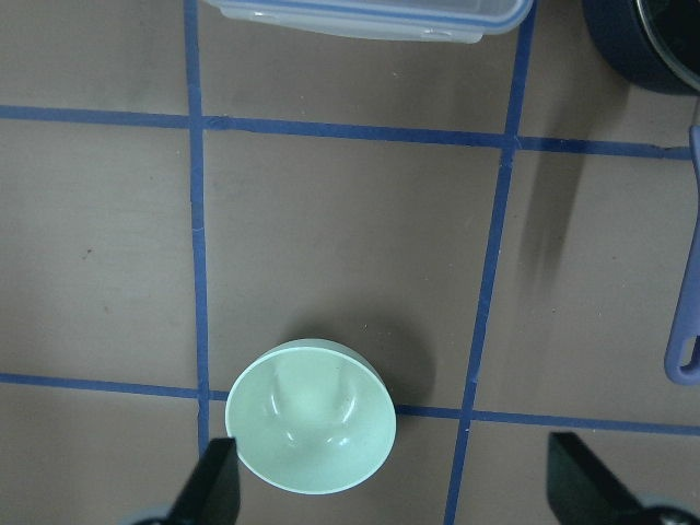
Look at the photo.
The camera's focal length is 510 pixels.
Question: Looking at this photo, what's the depth of the spot at pixel <164, 490>?
(a) 494 millimeters (b) 836 millimeters
Answer: (a) 494 millimeters

Question: Tell me if the spot at pixel <370, 282> is beyond 700 millimeters from the camera.
(a) Yes (b) No
Answer: (b) No

Question: From this vantage point, how far off is the spot at pixel <236, 293>?
(a) 661 millimeters (b) 425 millimeters
Answer: (b) 425 millimeters

Question: How far back is the spot at pixel <339, 434> relative to the spot at pixel <677, 76>, as seen by the camera?
(a) 61 millimeters (b) 100 millimeters (c) 164 millimeters (d) 270 millimeters
Answer: (c) 164 millimeters

Question: Estimate the camera's range to the spot at pixel <645, 90>.
(a) 360 millimeters (b) 754 millimeters (c) 1579 millimeters
Answer: (a) 360 millimeters

Question: Need depth of the spot at pixel <252, 268> from the camera.
(a) 681 millimeters (b) 418 millimeters
Answer: (b) 418 millimeters

Question: Say how far the spot at pixel <370, 282> is from the spot at pixel <164, 490>.
(a) 1201 millimeters (b) 295 millimeters (c) 596 millimeters (d) 146 millimeters
Answer: (b) 295 millimeters

Question: How far is the spot at pixel <645, 90> located from the spot at pixel <236, 293>?
(a) 190 millimeters (b) 105 millimeters (c) 628 millimeters (d) 346 millimeters
Answer: (d) 346 millimeters

